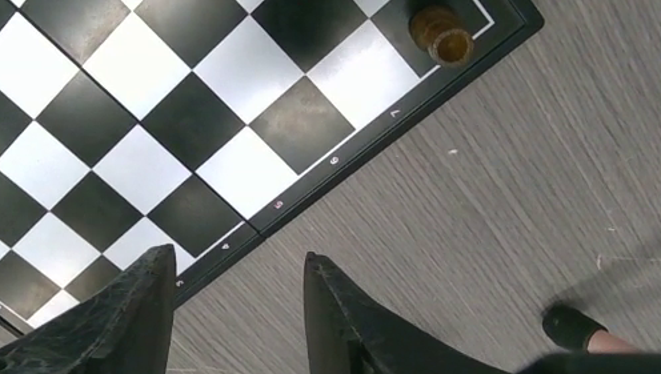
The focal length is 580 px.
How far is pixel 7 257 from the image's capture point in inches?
10.19

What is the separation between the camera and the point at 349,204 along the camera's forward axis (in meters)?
0.275

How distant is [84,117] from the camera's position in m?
0.230

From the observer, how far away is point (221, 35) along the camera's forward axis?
21.9 centimetres

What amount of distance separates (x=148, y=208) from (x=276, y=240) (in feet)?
0.214

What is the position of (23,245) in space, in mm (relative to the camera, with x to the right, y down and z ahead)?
(-146, 28, 256)

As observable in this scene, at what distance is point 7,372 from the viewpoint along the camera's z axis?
0.213ft

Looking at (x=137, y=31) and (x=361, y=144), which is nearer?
(x=137, y=31)

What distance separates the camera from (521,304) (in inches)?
12.10

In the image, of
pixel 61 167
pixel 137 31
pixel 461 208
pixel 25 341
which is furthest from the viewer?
pixel 461 208

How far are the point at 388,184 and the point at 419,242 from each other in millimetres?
36

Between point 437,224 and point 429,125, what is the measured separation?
0.051 metres

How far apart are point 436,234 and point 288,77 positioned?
11.0 centimetres

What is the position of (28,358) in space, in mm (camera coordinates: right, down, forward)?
(-41, 23, 73)

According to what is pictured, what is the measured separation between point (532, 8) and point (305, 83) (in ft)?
0.286

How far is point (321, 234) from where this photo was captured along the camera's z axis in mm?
282

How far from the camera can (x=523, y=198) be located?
0.280 m

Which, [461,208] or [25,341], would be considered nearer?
[25,341]

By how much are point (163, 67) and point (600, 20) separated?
0.173 metres

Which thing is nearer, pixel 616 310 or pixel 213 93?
pixel 213 93

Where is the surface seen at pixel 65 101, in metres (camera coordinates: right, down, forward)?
(-0.110, -0.036, 0.227)

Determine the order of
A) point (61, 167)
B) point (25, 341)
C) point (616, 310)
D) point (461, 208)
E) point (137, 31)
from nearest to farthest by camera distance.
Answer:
1. point (25, 341)
2. point (137, 31)
3. point (61, 167)
4. point (461, 208)
5. point (616, 310)

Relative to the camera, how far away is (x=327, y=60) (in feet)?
0.746
